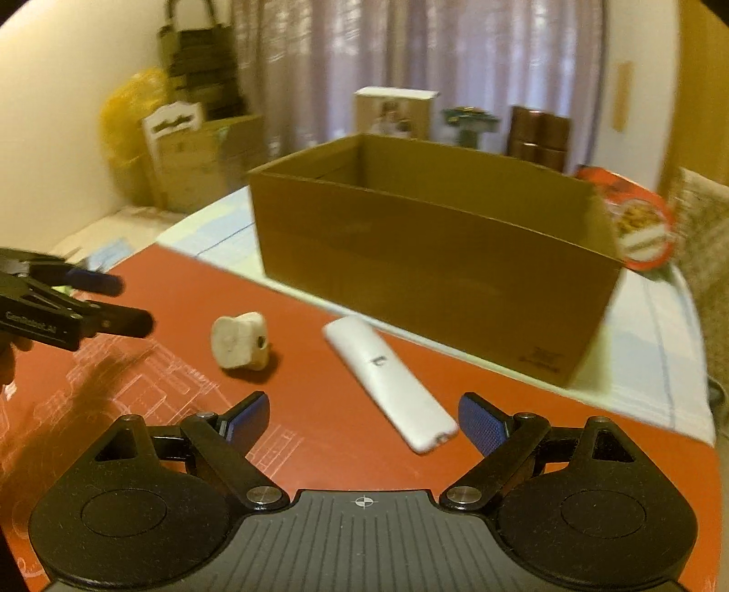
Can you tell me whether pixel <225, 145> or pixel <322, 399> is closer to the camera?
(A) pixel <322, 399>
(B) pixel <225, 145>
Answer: A
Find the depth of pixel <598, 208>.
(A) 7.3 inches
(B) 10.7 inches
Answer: B
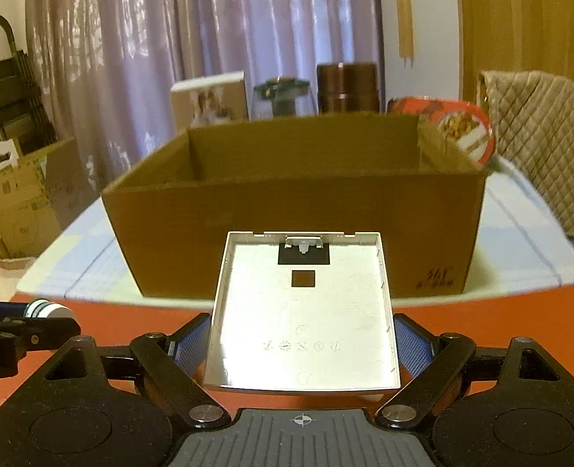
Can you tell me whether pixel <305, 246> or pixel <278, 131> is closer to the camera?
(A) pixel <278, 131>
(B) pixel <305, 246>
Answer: B
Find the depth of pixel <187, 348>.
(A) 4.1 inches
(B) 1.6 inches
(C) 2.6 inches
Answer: A
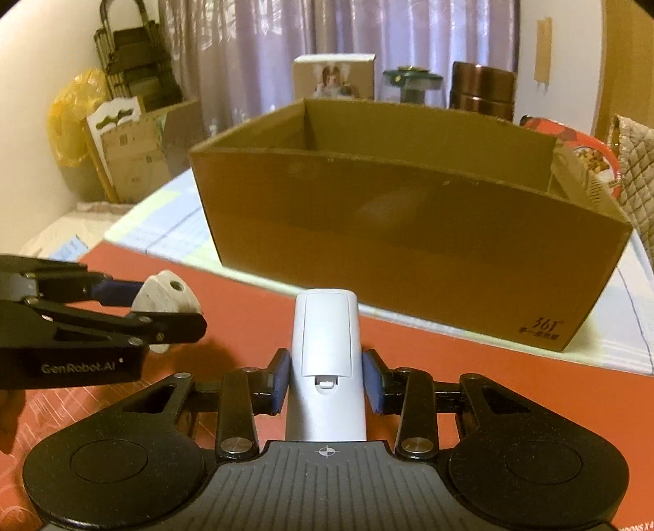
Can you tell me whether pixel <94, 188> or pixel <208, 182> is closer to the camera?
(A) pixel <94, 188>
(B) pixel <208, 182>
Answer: B
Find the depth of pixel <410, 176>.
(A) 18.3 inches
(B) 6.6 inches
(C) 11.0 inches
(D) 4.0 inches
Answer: B
